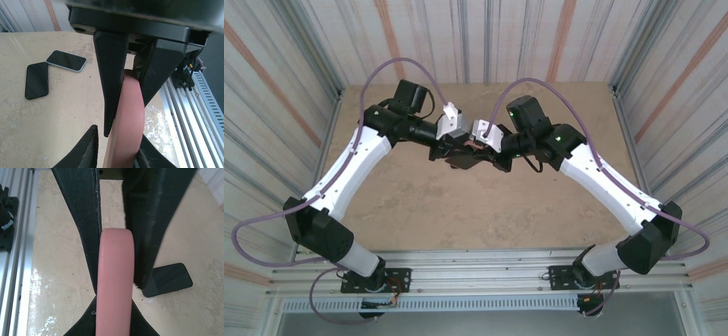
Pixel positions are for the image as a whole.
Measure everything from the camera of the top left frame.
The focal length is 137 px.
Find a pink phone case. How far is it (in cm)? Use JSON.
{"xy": [127, 115], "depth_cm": 6.3}
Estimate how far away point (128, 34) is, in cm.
7.7
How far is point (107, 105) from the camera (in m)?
0.096
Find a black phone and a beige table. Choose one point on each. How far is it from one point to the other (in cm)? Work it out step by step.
Black phone: pixel (36, 80), depth ≈ 47.3 cm
Beige table: pixel (52, 119), depth ≈ 40.2 cm
Offset in the image plane ≈ 14.3 cm
Depth offset = 47.3 − 40.2 = 7.1 cm
Straight-line distance = √(offset in the image plane² + depth offset²) = √(14.3² + 7.1²) = 16.0 cm
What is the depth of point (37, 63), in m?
0.532
